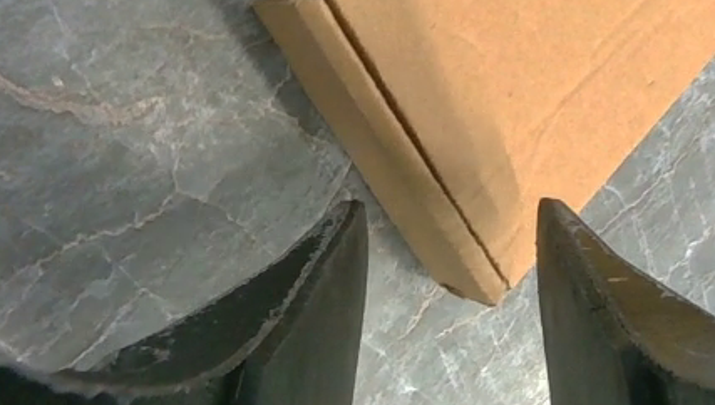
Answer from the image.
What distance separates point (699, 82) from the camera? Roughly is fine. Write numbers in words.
twenty-three centimetres
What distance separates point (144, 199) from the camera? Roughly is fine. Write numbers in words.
fifteen centimetres
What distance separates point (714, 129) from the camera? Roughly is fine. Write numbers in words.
twenty-four centimetres
